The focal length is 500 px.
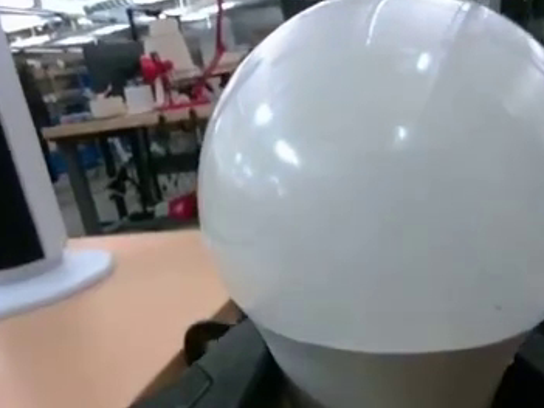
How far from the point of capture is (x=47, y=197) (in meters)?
0.942

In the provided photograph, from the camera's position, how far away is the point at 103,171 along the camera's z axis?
358.2cm

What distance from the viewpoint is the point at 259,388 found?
0.243 feet

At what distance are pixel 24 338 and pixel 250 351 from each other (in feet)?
2.524

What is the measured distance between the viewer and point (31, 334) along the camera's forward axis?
0.752 metres

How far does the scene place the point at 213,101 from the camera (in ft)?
8.140

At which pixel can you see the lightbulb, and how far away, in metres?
[399,185], 0.054 metres

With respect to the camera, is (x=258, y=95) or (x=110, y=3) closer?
(x=258, y=95)

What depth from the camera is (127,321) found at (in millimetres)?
735

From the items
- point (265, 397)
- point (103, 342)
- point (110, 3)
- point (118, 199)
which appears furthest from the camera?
point (110, 3)

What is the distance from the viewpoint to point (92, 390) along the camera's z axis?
0.565m

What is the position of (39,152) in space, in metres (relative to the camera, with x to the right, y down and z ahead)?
(-0.399, -0.087, 0.930)

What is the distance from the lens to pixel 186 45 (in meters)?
2.730

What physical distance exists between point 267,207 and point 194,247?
991 millimetres

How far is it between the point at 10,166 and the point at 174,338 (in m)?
0.426

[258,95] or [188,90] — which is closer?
[258,95]

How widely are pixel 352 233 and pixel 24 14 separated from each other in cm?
556.1

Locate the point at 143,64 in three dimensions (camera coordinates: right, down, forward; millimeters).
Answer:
(-597, -656, 2507)
